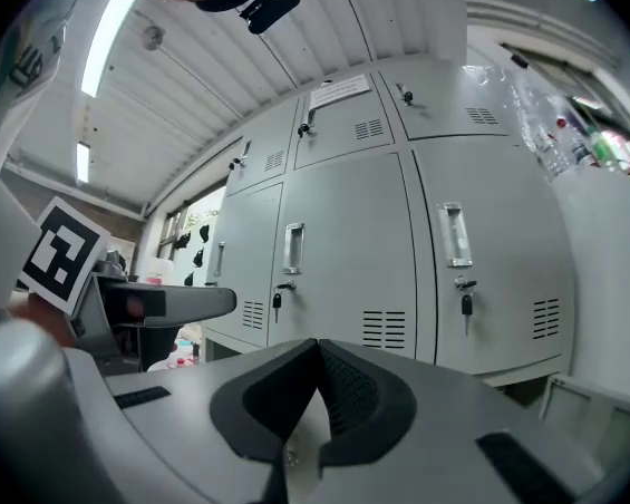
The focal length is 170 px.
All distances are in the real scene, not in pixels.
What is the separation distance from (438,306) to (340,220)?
227 millimetres

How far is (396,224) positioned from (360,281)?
118mm

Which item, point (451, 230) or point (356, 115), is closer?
point (451, 230)

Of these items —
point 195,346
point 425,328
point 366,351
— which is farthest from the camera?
point 195,346

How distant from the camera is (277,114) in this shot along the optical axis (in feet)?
1.903

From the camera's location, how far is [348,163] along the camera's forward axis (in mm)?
352

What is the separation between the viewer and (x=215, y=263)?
48.7cm

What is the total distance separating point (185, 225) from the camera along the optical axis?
2.473m

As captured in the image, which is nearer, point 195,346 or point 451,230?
point 451,230

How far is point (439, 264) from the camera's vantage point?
0.729 feet

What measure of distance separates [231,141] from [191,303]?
2.197m

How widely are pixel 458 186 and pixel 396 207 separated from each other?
12.3 centimetres

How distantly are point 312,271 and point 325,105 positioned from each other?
54.9 cm

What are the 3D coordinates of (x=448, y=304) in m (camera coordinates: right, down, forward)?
(0.197, 0.077, 0.201)

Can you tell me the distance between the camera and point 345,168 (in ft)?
1.156

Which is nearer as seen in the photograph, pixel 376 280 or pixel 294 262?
pixel 376 280

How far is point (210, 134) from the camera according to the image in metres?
1.682

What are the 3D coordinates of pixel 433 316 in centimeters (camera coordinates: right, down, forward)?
(18.2, 9.8, 21.5)

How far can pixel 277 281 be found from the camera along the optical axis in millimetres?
361

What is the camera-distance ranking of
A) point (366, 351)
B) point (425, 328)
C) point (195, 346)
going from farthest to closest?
point (195, 346) > point (425, 328) > point (366, 351)

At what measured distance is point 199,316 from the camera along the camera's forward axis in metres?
0.117

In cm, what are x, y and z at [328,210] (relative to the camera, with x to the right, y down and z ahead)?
(2.7, -8.6, 33.9)

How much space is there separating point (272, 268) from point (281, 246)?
0.173 feet
